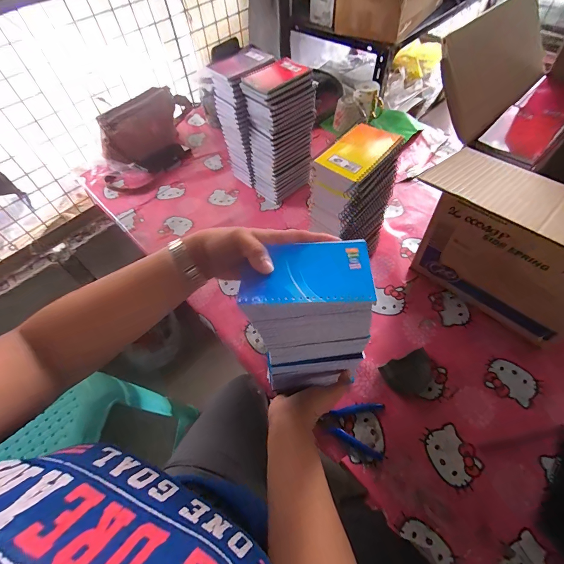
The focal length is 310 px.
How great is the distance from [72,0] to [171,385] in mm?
1209

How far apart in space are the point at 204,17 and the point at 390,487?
1.378 metres

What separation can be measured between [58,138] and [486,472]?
1.280 m

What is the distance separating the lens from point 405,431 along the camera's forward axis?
20.05 inches

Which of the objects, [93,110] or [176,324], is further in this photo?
[176,324]

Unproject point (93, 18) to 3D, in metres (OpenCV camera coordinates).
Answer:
(-0.504, -0.706, 0.828)

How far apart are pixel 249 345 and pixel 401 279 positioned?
35.4 centimetres

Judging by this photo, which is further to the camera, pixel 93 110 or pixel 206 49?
pixel 206 49

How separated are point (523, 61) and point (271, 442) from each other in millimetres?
749

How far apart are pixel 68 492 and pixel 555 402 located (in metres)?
0.681

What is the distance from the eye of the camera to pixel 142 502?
0.790 ft

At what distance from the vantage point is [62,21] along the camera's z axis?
2.589ft

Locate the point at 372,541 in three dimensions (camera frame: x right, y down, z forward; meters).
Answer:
(0.136, 0.390, 0.464)

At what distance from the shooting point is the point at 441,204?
1.754ft

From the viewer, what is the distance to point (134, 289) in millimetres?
353

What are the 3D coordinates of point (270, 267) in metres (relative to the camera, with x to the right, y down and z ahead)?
(-0.012, -0.015, 0.320)

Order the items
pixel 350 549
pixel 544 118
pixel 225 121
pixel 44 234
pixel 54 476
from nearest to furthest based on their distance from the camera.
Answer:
pixel 54 476 < pixel 350 549 < pixel 544 118 < pixel 225 121 < pixel 44 234

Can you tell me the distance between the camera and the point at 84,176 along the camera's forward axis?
0.936 meters

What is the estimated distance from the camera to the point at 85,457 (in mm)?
266

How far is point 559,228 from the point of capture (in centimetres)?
32.6

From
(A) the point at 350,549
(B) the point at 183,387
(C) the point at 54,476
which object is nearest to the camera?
(C) the point at 54,476

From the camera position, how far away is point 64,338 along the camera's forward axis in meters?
0.322

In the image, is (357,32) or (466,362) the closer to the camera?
(466,362)
